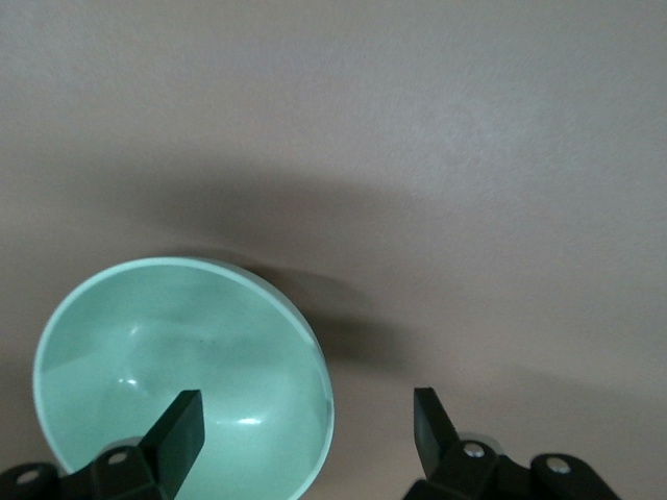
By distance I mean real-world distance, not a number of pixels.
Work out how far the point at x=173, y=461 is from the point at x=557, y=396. 0.195 metres.
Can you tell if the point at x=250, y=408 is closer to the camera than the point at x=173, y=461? No.
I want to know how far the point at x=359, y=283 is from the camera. 0.212 metres.
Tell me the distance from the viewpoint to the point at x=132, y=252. 0.217 metres.
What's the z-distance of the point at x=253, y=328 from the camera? 0.212 metres.
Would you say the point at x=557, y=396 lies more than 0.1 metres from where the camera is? Yes.
